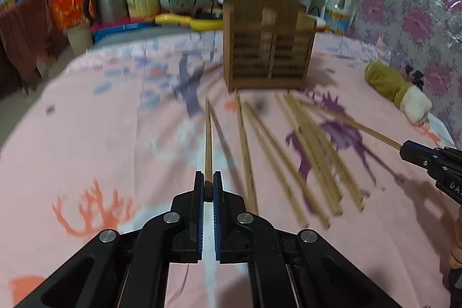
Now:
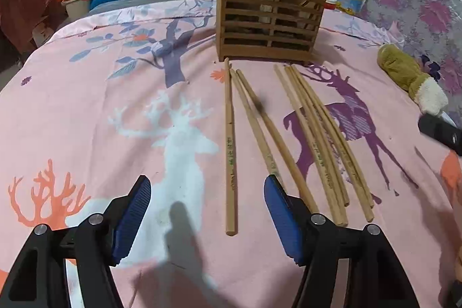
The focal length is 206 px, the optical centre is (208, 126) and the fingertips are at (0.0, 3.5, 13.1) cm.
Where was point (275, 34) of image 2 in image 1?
[274, 68]
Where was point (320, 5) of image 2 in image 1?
[311, 36]
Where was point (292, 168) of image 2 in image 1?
[295, 174]
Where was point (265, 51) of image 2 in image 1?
[267, 82]
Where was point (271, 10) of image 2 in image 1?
[270, 47]
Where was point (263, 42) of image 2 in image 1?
[264, 75]
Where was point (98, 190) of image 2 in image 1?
[146, 201]
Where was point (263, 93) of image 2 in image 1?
[268, 118]
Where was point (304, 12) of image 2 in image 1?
[297, 46]
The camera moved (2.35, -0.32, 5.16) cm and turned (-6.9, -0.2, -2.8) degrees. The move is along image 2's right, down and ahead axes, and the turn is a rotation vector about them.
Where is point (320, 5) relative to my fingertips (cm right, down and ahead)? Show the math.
Match in image 1: (311, 36)
Lens distortion: too large to triangulate
Estimated depth ≈ 21.0 cm
Right of the camera ≈ 15.1 cm
Down from the camera ≈ -16.3 cm
Offset = (right, down, depth) - fingertips = (15.1, -16.3, 21.0) - (0.0, 3.5, 13.1) = (15.1, -19.8, 7.9) cm
Between the fingers? no
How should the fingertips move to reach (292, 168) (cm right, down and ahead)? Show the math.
Match in image 1: (295, 174)
Lens distortion: too large to triangulate
Estimated depth ≈ 15.9 cm
Right of the camera ≈ 7.0 cm
Down from the camera ≈ 3.5 cm
Offset = (right, down, depth) - fingertips = (7.0, 3.5, 15.9) - (0.0, 3.5, 13.1) = (7.0, 0.0, 2.8) cm
Between the fingers? no
